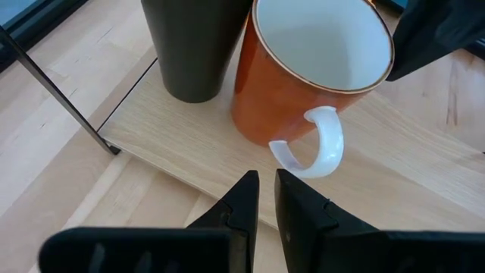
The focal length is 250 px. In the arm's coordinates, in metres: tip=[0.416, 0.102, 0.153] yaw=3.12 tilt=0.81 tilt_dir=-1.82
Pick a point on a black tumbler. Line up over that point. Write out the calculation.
Black tumbler: pixel (193, 45)
Where the gripper would land: (219, 221)
Error right in the picture ≈ -0.039 m
Error up in the picture ≈ 0.096 m
Picture right, in the arm's axes = (cos(yaw), sin(yaw)) = (cos(3.12), sin(3.12)) = (-1.000, 0.022)
Picture up, in the arm's axes = (-sin(yaw), cos(yaw)) = (-0.022, -1.000)
Move = error right × picture right + error up × picture up = -0.039 × (-1.000, 0.022) + 0.096 × (-0.022, -1.000) = (0.037, -0.097) m
Goal = tip + move = (0.416, 0.102) + (0.037, -0.097) = (0.453, 0.005) m
Length of the move = √(0.037² + (-0.097)²) = 0.104 m
Already lined up (within 0.02 m)? 0.104 ≥ 0.02, so no
